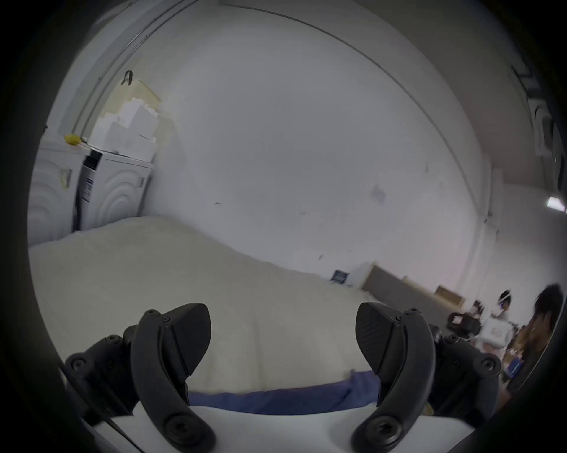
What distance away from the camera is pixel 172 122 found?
101.0 centimetres

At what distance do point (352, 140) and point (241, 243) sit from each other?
4.503ft

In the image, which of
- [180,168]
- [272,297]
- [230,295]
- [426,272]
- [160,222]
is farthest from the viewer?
[426,272]

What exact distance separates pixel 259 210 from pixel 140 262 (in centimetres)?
93.3

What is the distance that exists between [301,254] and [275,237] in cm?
28.1

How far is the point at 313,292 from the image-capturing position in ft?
3.48

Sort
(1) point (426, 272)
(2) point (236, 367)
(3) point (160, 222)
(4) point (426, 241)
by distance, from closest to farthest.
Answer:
(2) point (236, 367), (3) point (160, 222), (4) point (426, 241), (1) point (426, 272)

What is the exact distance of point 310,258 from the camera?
1466mm

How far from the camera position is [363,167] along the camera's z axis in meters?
1.44

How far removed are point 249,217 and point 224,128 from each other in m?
0.76

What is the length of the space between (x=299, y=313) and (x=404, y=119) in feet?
7.89

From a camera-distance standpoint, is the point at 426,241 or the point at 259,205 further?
the point at 426,241

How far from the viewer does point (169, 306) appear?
0.40 meters

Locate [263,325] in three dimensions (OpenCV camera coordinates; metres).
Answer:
(-0.074, 0.365, 0.548)

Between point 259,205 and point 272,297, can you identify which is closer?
point 272,297

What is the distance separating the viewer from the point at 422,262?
76.68 inches

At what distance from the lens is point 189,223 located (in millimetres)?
1192

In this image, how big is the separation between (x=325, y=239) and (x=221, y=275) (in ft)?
3.26

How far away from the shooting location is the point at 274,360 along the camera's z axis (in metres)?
0.40

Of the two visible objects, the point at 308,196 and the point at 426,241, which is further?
the point at 426,241

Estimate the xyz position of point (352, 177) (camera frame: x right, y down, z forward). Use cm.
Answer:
(63.0, -46.2, 142.5)

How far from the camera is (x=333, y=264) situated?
153.5 centimetres

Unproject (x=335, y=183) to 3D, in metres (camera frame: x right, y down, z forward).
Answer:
(0.458, -0.381, 1.402)
